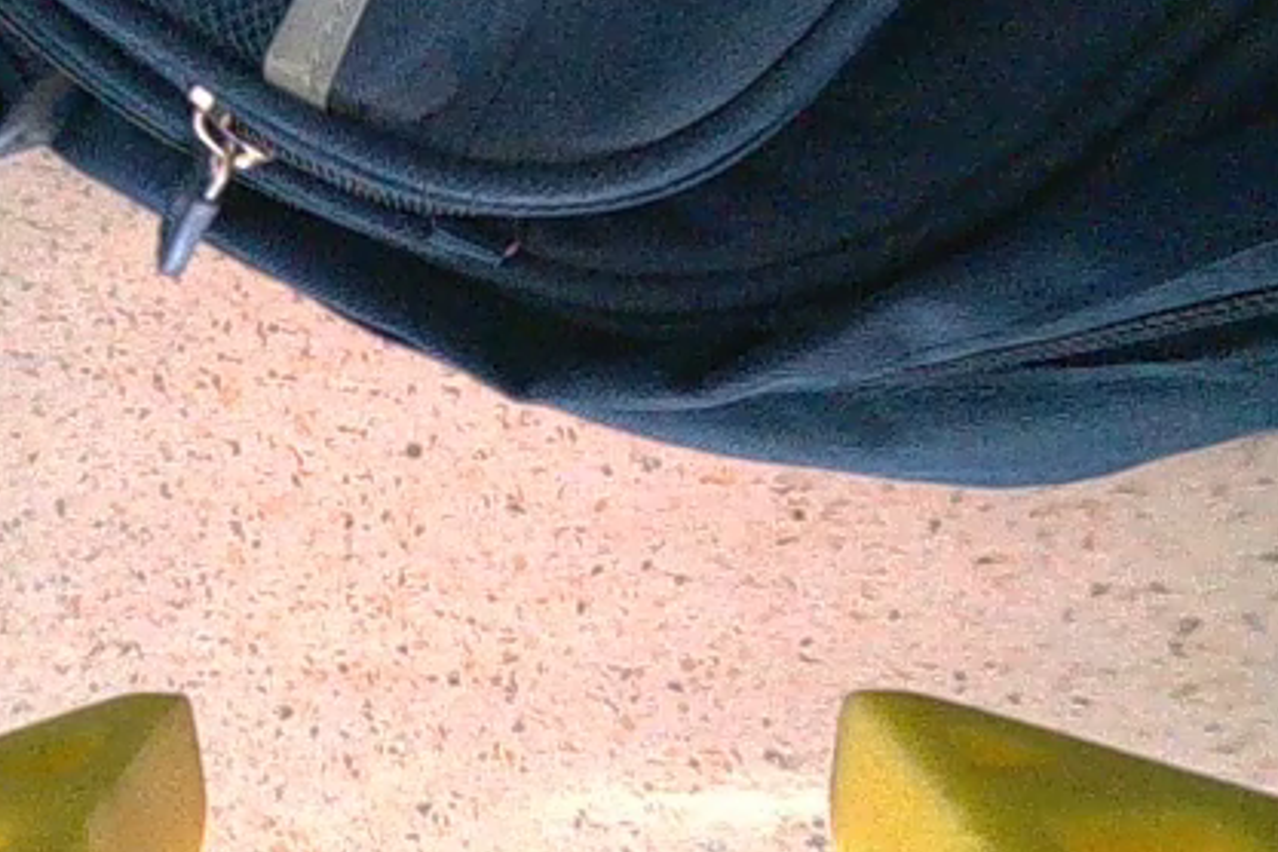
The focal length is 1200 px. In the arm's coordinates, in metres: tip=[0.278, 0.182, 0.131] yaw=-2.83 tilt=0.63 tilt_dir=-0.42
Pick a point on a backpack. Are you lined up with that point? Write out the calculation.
Backpack: pixel (740, 26)
Spot straight below the gripper: (861, 484)
Offset right in the image ≈ 0.003 m
Offset up in the image ≈ 0.063 m
Image right, in the arm's axes = (cos(yaw), sin(yaw)) = (cos(-2.83), sin(-2.83)) = (-0.952, -0.307)
Image up, in the arm's axes = (-sin(yaw), cos(yaw)) = (0.307, -0.952)
Move = offset right × image right + offset up × image up = 0.003 × (-0.952, -0.307) + 0.063 × (0.307, -0.952) = (0.016, -0.061) m
Goal = tip + move = (0.278, 0.182) + (0.016, -0.061) = (0.294, 0.121) m
Distance to move = √(0.016² + (-0.061)²) = 0.063 m
Lined up (within 0.02 m)? 0.063 ≥ 0.02, so no
